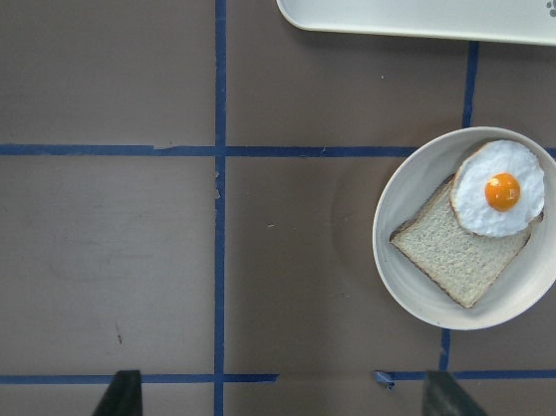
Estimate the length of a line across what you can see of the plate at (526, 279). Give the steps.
Physical span ≈ 20.0 cm
Opposite edges: (465, 129), (465, 329)
Apparent span = 329 - 129 = 200 px
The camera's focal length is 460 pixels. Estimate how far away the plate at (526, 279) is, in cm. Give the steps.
Depth = focal length * physical span / apparent span = 460 * 20.0 / 200 = 46.0 cm
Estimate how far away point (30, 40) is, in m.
0.43
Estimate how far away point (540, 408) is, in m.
0.52
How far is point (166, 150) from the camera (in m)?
0.45
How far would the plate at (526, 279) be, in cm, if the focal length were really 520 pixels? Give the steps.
Depth = focal length * physical span / apparent span = 520 * 20.0 / 200 = 52.0 cm
